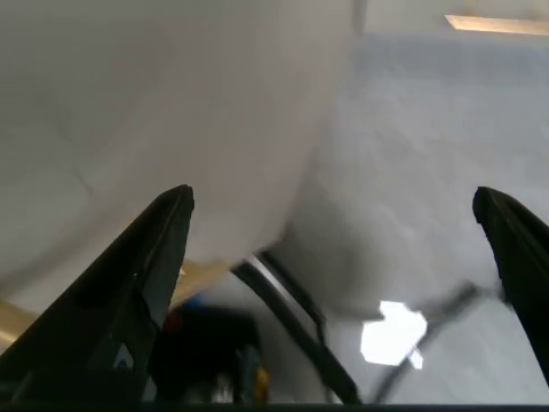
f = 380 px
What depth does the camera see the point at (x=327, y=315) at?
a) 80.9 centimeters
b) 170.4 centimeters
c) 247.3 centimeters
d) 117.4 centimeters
a) 80.9 centimeters
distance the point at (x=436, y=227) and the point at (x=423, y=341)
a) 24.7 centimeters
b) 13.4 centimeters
a) 24.7 centimeters
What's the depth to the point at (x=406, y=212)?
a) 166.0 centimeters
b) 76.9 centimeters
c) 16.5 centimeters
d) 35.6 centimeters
b) 76.9 centimeters
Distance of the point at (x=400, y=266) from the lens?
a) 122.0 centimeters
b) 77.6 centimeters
b) 77.6 centimeters
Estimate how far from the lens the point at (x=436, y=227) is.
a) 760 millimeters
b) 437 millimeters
a) 760 millimeters
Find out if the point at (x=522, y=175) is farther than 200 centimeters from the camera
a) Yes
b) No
b) No
